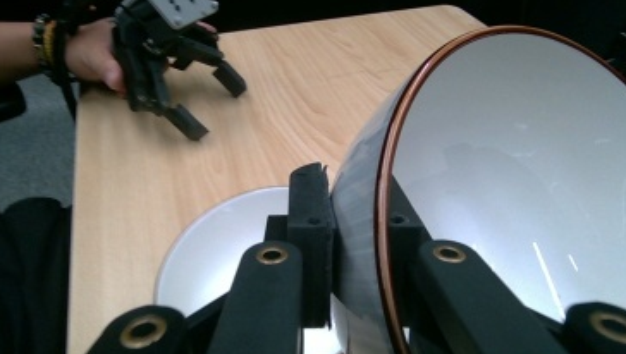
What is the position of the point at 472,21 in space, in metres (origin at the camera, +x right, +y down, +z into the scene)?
(0.261, -0.256, 0.607)

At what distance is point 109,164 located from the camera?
1.169 feet

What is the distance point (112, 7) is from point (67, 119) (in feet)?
3.50

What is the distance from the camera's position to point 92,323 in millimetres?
255

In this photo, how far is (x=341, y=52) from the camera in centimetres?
51.8

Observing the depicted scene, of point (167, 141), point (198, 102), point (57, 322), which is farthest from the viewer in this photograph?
point (198, 102)

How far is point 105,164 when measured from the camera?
356 millimetres

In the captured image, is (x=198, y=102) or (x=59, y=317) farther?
(x=198, y=102)

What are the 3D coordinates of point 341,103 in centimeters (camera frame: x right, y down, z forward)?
(3.3, -8.6, 43.7)

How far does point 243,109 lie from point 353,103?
0.419 feet

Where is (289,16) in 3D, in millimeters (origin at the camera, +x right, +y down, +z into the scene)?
(-54, -378, 868)

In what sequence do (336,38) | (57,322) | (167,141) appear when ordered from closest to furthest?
(57,322), (167,141), (336,38)

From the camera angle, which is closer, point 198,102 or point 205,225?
point 205,225

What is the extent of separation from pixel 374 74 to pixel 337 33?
11.8 cm

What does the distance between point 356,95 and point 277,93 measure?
3.75 inches

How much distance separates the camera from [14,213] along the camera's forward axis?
1.215ft

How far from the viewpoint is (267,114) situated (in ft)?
1.38

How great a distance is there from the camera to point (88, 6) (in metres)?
0.36

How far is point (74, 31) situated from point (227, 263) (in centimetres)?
28.9

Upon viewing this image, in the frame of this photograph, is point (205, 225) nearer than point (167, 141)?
Yes

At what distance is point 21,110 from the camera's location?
1.336 ft

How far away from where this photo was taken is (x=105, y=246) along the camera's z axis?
0.971 feet

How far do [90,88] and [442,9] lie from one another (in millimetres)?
555
